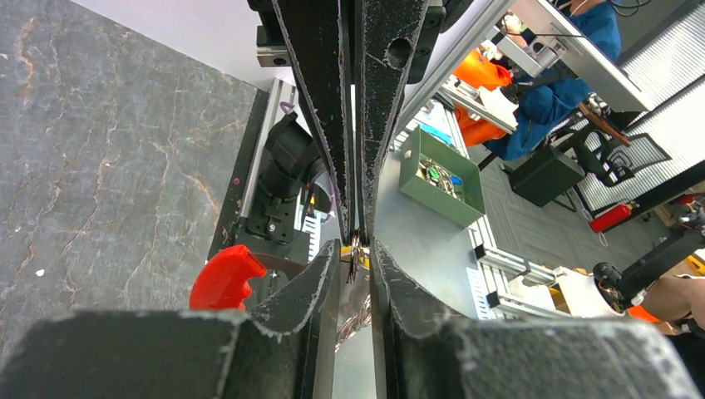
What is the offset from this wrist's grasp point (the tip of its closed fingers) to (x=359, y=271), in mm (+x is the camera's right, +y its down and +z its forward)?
(2, 11, 3)

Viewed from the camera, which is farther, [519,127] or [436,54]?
[519,127]

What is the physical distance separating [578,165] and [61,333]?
3.52 m

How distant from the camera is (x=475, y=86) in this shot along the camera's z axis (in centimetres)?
139.4

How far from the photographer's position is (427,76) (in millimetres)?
767

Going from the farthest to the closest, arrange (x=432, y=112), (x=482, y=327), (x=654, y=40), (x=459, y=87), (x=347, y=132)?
(x=654, y=40) > (x=459, y=87) > (x=432, y=112) > (x=347, y=132) > (x=482, y=327)

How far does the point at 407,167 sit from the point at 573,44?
1.446 ft

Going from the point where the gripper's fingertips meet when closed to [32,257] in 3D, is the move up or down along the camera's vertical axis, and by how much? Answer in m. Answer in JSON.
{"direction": "down", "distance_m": 0.040}

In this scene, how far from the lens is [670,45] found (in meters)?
3.62

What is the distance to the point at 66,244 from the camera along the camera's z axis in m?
0.39

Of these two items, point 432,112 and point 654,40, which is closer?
point 432,112

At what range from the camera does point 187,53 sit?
0.67 metres

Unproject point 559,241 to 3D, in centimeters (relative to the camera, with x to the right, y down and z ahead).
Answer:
(160.6, 33.0, 285.3)

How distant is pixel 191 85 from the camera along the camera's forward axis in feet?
2.06

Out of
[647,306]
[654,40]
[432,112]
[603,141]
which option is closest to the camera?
[647,306]

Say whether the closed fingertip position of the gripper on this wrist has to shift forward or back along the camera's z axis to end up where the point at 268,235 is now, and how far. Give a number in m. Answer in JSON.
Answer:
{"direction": "forward", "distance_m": 0.374}

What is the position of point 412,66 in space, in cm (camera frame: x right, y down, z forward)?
(2.4, -6.0, 16.0)

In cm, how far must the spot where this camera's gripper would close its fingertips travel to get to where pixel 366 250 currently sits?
0.6

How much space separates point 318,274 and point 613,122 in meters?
3.44

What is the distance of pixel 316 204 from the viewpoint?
2.033 ft

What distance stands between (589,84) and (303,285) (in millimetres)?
960

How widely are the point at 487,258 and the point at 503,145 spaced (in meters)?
0.85

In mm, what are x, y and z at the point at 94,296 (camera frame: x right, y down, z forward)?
(-276, 101, 372)

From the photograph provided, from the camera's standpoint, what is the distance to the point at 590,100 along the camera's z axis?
8.755 ft

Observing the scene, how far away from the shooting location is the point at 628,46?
390.2 centimetres

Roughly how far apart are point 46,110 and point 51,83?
0.171 ft

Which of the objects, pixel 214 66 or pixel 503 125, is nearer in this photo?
pixel 214 66
